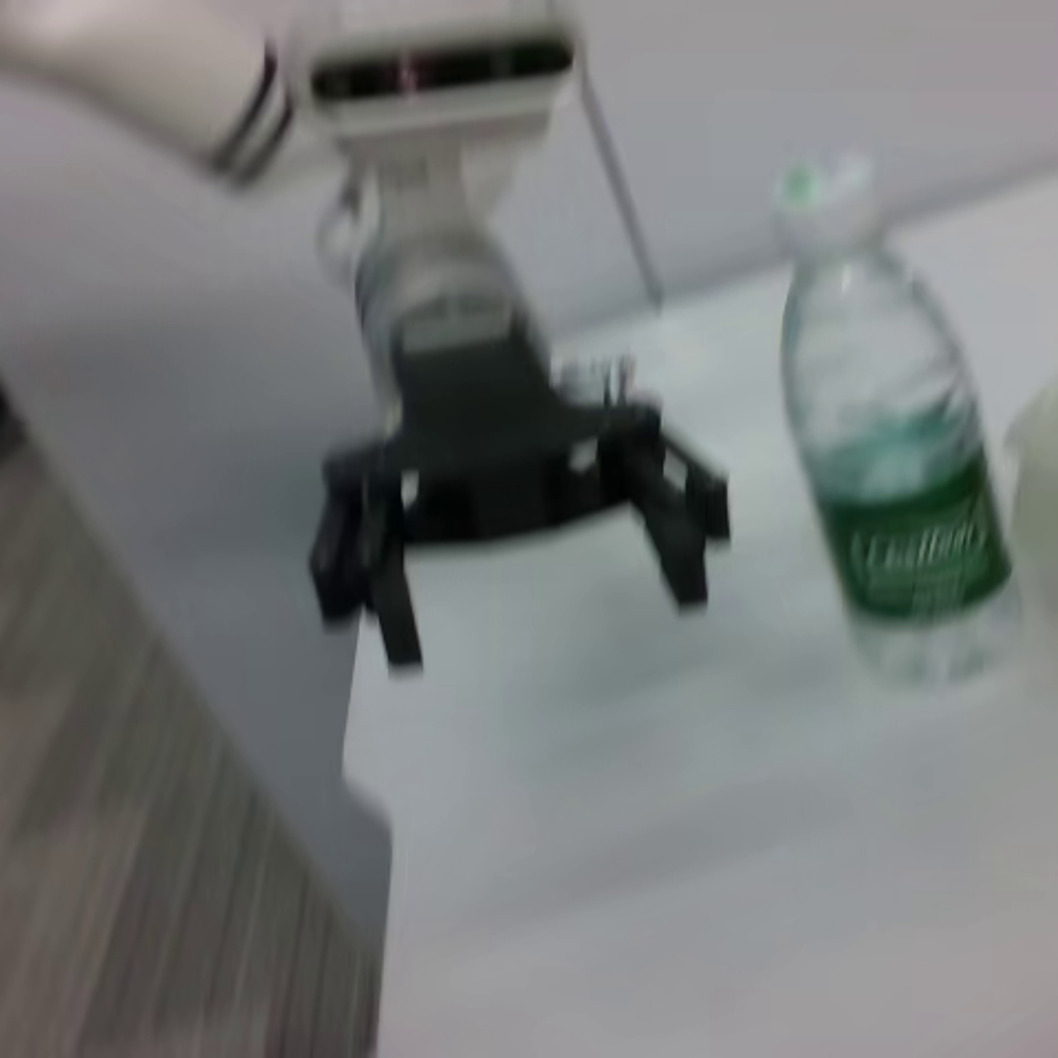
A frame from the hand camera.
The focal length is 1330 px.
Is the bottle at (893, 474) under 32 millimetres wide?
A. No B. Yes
A
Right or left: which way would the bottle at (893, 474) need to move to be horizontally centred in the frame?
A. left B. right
A
